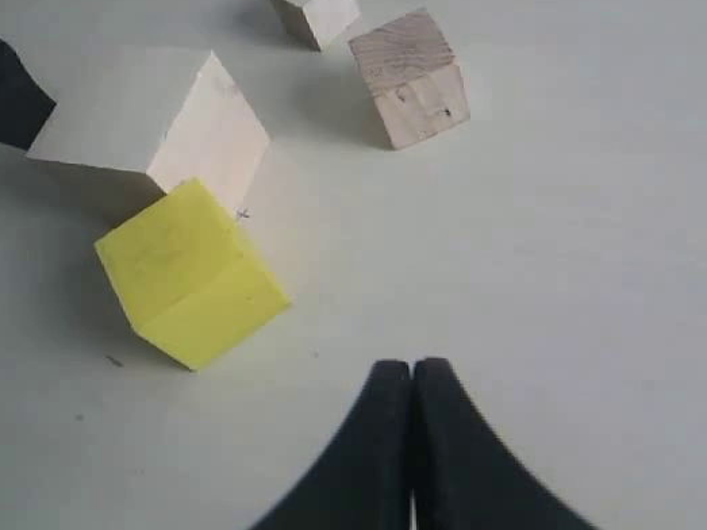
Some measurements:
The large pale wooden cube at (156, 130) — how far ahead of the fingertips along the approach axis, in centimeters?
22.5 cm.

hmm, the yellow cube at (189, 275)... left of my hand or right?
Left.

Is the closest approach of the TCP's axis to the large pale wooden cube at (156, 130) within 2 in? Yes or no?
No.

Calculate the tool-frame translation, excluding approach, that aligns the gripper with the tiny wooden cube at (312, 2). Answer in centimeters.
Left by 5.5 cm; up by 5.8 cm.

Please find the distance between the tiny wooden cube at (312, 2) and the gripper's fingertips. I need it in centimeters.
35.7 cm.

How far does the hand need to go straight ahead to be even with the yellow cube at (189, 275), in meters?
0.179 m.

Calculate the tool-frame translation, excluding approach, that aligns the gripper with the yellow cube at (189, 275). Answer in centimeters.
Left by 9.7 cm; down by 5.5 cm.

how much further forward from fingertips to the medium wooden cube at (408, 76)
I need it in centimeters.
25.7 cm.

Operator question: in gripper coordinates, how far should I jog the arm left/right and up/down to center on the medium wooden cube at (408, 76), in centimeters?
Right by 0.5 cm; up by 2.4 cm.

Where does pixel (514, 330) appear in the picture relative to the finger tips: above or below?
Above.

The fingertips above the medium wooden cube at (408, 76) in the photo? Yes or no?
No.

